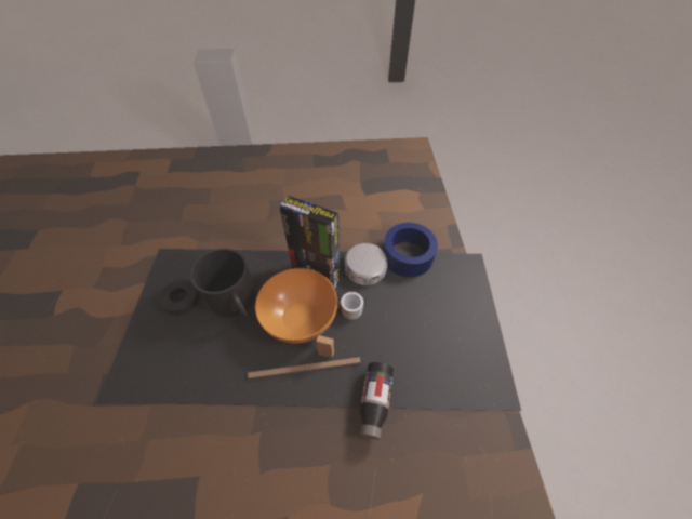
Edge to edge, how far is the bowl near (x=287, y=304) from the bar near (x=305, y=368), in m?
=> ~0.039 meters
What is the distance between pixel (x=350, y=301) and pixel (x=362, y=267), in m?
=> ~0.069 meters
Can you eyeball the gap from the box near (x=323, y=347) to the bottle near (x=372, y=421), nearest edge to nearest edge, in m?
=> ~0.064 meters
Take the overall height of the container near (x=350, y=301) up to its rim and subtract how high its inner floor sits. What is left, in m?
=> ~0.026 meters
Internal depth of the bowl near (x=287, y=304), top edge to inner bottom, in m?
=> ~0.053 meters
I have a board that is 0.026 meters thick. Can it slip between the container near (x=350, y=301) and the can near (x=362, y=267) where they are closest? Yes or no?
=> yes
